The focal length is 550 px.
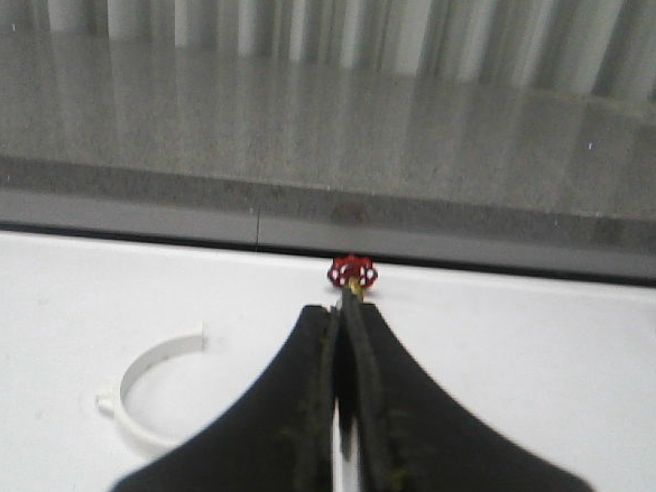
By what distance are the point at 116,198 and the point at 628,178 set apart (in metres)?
0.639

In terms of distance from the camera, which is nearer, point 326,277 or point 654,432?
point 654,432

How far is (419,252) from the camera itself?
2.117ft

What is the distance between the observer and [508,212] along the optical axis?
0.604 metres

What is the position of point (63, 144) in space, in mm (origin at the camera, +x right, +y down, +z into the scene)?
(-296, -115, 620)

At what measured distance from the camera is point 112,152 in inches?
24.13

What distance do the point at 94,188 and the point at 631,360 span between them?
1.898 feet

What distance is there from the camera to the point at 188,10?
1.062 meters

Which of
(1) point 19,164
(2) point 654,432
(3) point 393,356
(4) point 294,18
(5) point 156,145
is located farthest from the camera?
(4) point 294,18

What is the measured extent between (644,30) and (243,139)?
86.4cm

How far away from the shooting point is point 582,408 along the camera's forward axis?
0.484m

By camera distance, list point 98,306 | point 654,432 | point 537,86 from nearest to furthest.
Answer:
point 654,432, point 98,306, point 537,86

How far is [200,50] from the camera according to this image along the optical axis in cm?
110.3

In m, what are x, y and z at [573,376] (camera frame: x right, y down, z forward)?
(0.228, 0.120, 0.518)

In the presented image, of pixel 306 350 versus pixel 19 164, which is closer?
pixel 306 350

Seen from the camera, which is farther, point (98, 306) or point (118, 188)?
point (118, 188)

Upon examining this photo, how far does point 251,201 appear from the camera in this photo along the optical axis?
1.985 ft

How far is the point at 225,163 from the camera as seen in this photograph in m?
0.622

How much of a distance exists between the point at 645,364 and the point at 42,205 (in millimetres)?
647

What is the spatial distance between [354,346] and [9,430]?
1.304ft

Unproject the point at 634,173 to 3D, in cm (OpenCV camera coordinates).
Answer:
(41.6, -9.9, 74.1)

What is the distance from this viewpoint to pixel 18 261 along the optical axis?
57.9 cm

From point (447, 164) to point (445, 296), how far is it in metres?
0.187
